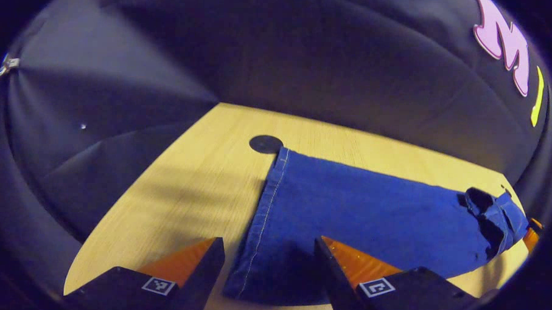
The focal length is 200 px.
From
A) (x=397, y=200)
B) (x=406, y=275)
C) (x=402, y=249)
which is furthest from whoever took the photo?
(x=397, y=200)

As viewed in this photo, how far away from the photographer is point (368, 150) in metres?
0.325

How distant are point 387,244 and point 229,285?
167 mm

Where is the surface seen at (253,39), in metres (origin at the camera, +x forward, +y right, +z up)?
(0.256, -0.035, 0.207)

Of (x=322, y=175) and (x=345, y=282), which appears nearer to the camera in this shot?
(x=345, y=282)

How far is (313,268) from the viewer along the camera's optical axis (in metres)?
0.143

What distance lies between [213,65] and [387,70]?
0.302 metres

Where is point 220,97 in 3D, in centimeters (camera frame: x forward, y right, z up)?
(36.5, -11.1, 13.1)

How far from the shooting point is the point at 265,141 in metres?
0.302

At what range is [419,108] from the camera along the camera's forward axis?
29.2 cm

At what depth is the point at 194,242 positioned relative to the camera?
0.155 m

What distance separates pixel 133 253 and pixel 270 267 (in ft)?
0.436

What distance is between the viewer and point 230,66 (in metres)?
0.303

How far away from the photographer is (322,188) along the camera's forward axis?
9.01 inches

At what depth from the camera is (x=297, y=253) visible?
15.8cm

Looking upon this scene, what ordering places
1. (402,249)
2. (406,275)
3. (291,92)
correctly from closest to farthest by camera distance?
(406,275) < (402,249) < (291,92)

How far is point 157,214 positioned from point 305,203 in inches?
6.38

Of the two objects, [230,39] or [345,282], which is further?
[230,39]

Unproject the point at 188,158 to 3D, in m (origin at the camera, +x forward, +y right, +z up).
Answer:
(0.249, -0.120, -0.006)

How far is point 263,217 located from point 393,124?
331mm

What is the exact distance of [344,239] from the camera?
17.3 centimetres

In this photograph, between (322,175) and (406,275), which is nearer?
(406,275)

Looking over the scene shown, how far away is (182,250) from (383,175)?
0.898ft
